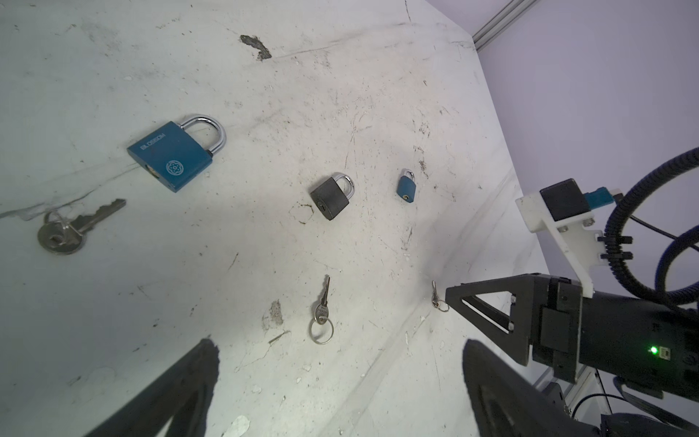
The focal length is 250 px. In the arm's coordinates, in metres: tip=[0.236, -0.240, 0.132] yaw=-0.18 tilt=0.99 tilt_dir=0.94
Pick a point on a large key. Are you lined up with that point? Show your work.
Large key: pixel (71, 230)
Where the gripper would land if lowered vertically: (254, 341)
Offset right in the image ≈ -0.114 m
Offset up in the image ≈ 0.059 m
Image right, in the arm's axes = (cos(yaw), sin(yaw)) = (cos(-0.18), sin(-0.18)) = (0.984, -0.179)
Image up, in the arm's axes = (-sin(yaw), cos(yaw)) = (0.179, 0.984)
Move = offset right · image right + offset up · image up = -0.114 · (0.984, -0.179) + 0.059 · (0.179, 0.984) = (-0.102, 0.078) m
Target = tip + move = (0.236, -0.240) + (-0.102, 0.078) = (0.134, -0.162) m
Length of the move = √((-0.102)² + 0.078²) = 0.128 m
Lined up (within 0.02 m)? 0.128 ≥ 0.02, so no
